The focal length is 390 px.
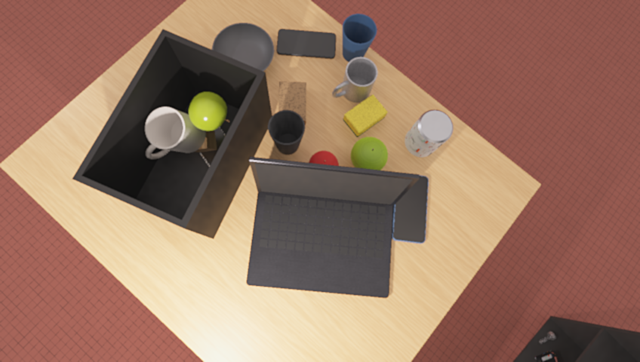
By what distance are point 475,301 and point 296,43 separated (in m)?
1.168

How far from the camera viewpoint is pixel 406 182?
0.712m

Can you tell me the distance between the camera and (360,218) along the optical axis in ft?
2.776

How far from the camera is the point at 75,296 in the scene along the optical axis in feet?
4.634

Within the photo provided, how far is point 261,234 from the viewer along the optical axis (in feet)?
2.709

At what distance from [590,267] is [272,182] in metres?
1.448

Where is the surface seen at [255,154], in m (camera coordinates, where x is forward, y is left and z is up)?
(0.877, 0.145, 0.059)

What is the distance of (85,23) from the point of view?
1.651 m

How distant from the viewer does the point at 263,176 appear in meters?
0.748

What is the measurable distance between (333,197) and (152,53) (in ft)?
1.455

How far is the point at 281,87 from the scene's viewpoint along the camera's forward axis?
886mm

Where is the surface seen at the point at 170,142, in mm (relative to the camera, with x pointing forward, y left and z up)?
(804, 308, 79)

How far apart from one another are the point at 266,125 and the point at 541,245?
4.208 ft

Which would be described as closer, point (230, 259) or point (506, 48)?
point (230, 259)

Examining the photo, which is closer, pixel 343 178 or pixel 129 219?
pixel 343 178

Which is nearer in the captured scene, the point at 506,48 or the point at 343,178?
the point at 343,178

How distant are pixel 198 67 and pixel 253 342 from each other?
56.0 centimetres

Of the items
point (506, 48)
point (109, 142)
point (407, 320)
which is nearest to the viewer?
point (109, 142)

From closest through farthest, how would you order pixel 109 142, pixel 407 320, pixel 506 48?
pixel 109 142 < pixel 407 320 < pixel 506 48

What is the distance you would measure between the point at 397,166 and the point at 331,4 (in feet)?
3.768

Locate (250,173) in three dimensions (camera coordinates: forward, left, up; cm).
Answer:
(86.7, 15.5, 1.6)

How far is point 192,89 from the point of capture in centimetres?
87.7

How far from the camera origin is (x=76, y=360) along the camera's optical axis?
1.367 metres
